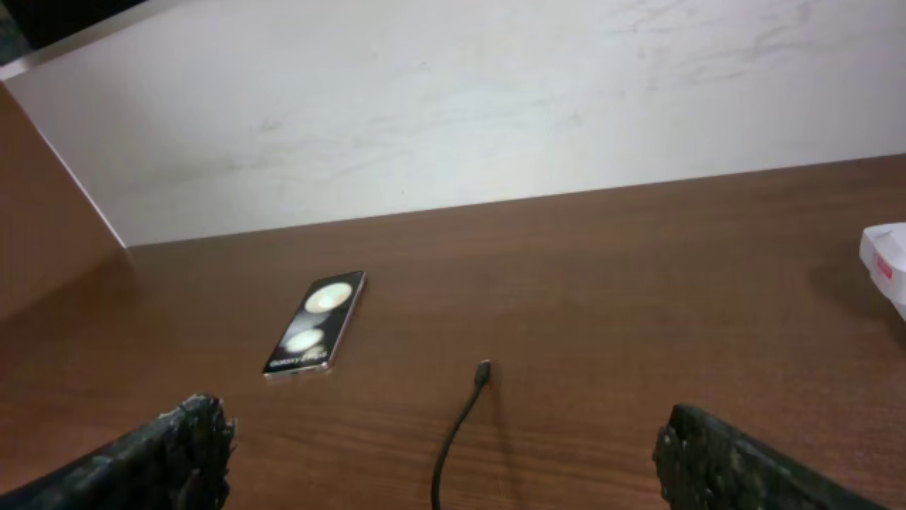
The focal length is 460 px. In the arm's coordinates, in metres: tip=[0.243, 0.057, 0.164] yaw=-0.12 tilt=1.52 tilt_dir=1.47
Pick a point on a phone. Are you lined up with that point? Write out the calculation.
Phone: pixel (309, 342)
Going straight down, the gripper lands: below the image
Offset right in the image ~ -0.200 m
Offset up in the image ~ 0.301 m
Image right, in the arm's axes = (cos(yaw), sin(yaw)) = (cos(-0.12), sin(-0.12)) = (0.993, -0.120)
Image up, in the arm's axes = (-sin(yaw), cos(yaw)) = (0.120, 0.993)
Move = offset right * image right + offset up * image up = -0.200 * (0.993, -0.120) + 0.301 * (0.120, 0.993) = (-0.162, 0.323) m
Goal = tip + move = (0.243, 0.057) + (-0.162, 0.323) = (0.081, 0.380) m
Distance to move = sqrt((-0.162)**2 + 0.323**2) = 0.361 m
Lined up (within 0.02 m)? 0.361 >= 0.02, so no
